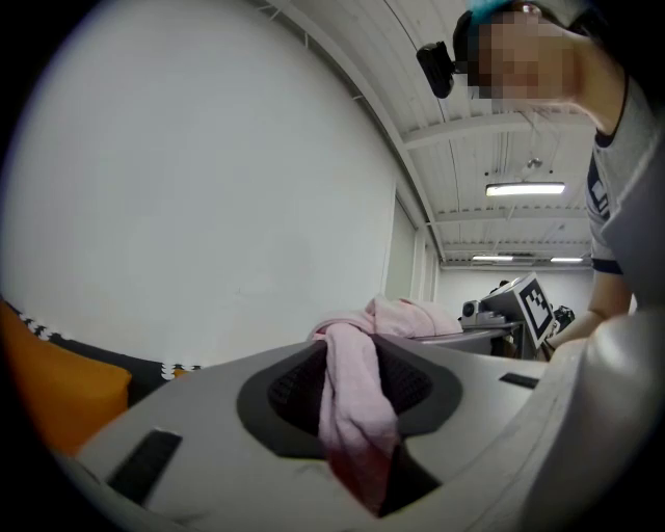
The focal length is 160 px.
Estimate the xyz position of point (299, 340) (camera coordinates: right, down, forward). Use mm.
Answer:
(-173, 367, 700)

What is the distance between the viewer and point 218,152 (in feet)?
1.40

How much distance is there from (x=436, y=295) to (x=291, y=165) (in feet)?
17.18

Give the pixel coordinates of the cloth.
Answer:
(353, 410)

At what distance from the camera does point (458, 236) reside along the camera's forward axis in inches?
129.91

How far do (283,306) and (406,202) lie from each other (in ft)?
7.70

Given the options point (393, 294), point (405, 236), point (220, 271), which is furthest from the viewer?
point (405, 236)

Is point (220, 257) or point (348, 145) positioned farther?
point (348, 145)

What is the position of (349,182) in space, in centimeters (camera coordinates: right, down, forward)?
(9.5, -56.6, 101.0)

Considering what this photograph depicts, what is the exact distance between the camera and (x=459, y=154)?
1421 millimetres

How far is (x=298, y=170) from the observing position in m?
0.70

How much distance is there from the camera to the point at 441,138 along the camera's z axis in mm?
1191

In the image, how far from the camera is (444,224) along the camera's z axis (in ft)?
9.94

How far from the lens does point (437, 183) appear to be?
2.01m

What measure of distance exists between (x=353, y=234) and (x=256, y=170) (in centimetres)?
69.2

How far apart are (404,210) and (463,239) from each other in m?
2.40

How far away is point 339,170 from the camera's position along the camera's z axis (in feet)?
3.04

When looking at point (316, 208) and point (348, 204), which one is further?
point (348, 204)
